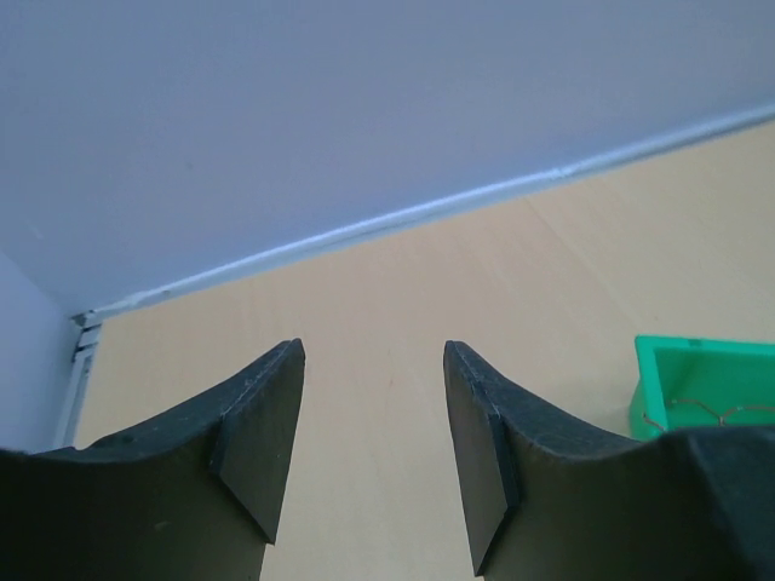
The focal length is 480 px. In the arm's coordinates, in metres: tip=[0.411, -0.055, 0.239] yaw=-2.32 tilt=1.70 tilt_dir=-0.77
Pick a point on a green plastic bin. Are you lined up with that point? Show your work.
Green plastic bin: pixel (698, 381)
Spot straight below the gripper: (442, 572)
Offset right in the picture: about 0.185 m
Offset up in the picture: about 0.092 m
Picture right, in the arm's axes = (cos(yaw), sin(yaw)) = (cos(-2.32), sin(-2.32)) = (-0.681, -0.732)
Picture up, in the arm's axes = (-sin(yaw), cos(yaw)) = (0.732, -0.681)
Move = offset right * picture right + offset up * picture up = 0.185 * (-0.681, -0.732) + 0.092 * (0.732, -0.681) = (-0.059, -0.198) m
Target = tip + move = (0.411, -0.055) + (-0.059, -0.198) = (0.352, -0.253) m
Length of the move = sqrt((-0.059)^2 + (-0.198)^2) = 0.207 m
Lined up (within 0.02 m)? 0.207 >= 0.02, so no
